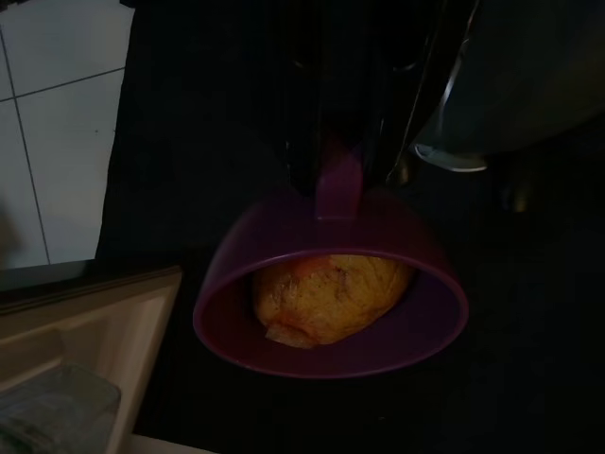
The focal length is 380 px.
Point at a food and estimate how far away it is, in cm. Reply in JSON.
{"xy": [314, 302], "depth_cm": 13.4}
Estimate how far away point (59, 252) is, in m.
0.77
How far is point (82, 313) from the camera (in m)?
0.42
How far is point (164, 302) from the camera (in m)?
0.65
